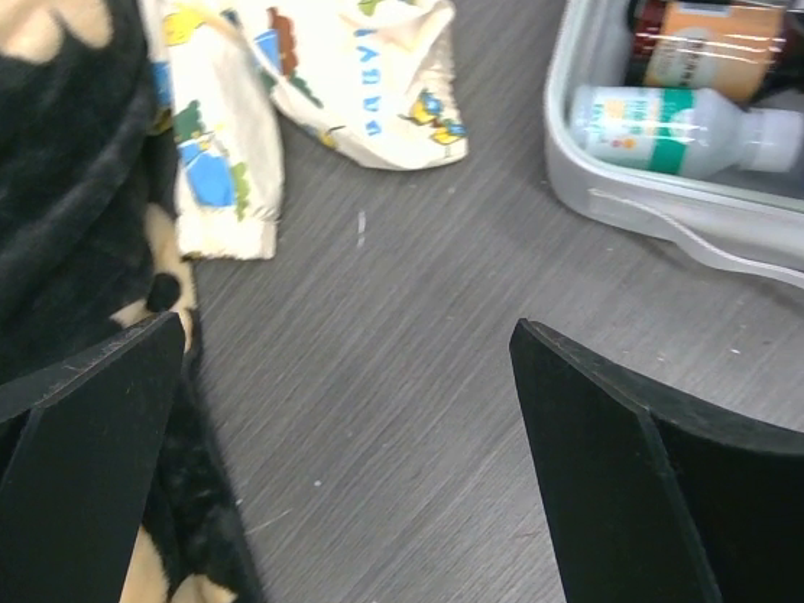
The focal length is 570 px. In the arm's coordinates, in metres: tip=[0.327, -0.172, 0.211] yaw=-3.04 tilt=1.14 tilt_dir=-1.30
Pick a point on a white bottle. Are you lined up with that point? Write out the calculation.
White bottle: at (686, 133)
Spot straight below the gripper: (463, 363)
Offset right in the picture: about 0.117 m
Offset up in the picture: about 0.101 m
Picture right, in the arm's axes = (cos(yaw), sin(yaw)) = (cos(-3.04), sin(-3.04)) = (-0.995, -0.101)
Picture up, in the arm's axes = (-sin(yaw), cos(yaw)) = (0.101, -0.995)
Move = offset right * picture right + offset up * picture up = 0.117 * (-0.995, -0.101) + 0.101 * (0.101, -0.995) = (-0.106, -0.112) m
New position = tip + move = (0.327, -0.172) + (-0.106, -0.112) = (0.221, -0.284) m
Distance to move = sqrt((-0.106)^2 + (-0.112)^2) = 0.154 m
Lined up (within 0.02 m)? 0.154 >= 0.02, so no
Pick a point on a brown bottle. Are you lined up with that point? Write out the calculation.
Brown bottle: at (749, 51)
Spot straight below the gripper: (463, 363)
Offset right in the picture: about 0.148 m
Offset up in the picture: about 0.138 m
Picture right, in the arm's axes = (cos(yaw), sin(yaw)) = (cos(-3.04), sin(-3.04)) = (-0.995, -0.101)
Picture up, in the arm's axes = (-sin(yaw), cos(yaw)) = (0.101, -0.995)
Move = offset right * picture right + offset up * picture up = 0.148 * (-0.995, -0.101) + 0.138 * (0.101, -0.995) = (-0.133, -0.152) m
New position = tip + move = (0.327, -0.172) + (-0.133, -0.152) = (0.194, -0.324) m
Distance to move = sqrt((-0.133)^2 + (-0.152)^2) = 0.202 m
Lined up (within 0.02 m)? 0.202 >= 0.02, so no
